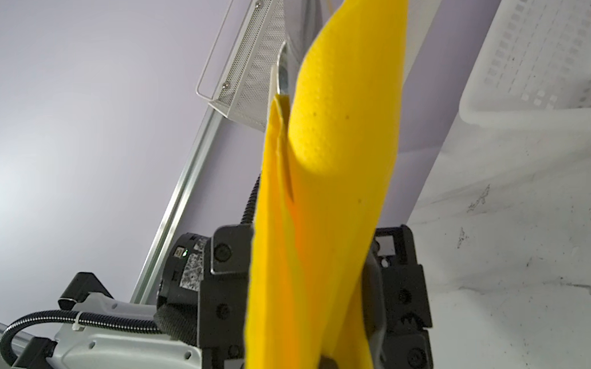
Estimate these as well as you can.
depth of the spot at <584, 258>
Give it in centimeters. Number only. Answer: 33.8
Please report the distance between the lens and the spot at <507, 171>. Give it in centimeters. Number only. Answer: 48.4
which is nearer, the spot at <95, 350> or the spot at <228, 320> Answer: spot at <228, 320>
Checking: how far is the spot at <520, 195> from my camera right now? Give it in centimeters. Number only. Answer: 44.6
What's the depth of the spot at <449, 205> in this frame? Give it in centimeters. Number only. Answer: 58.5
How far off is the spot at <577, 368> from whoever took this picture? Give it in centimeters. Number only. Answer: 31.3
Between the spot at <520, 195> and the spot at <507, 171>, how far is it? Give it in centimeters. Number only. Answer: 4.8
